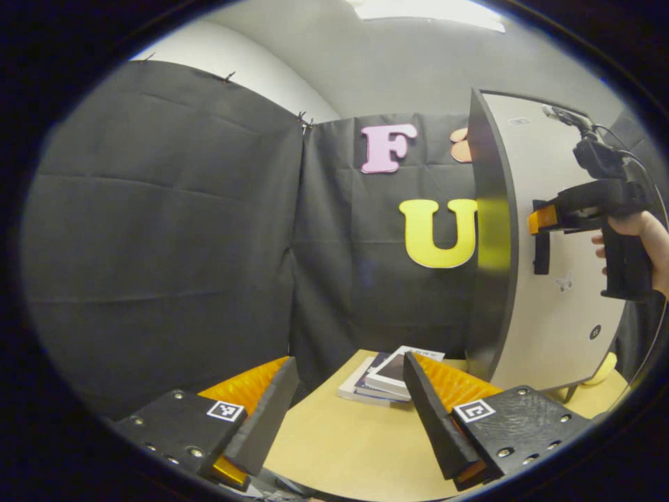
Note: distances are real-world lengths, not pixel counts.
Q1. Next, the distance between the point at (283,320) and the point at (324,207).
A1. Close to 25 in.

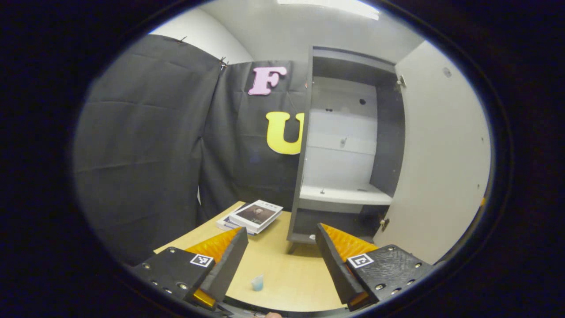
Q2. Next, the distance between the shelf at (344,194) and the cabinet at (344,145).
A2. Close to 12 in.

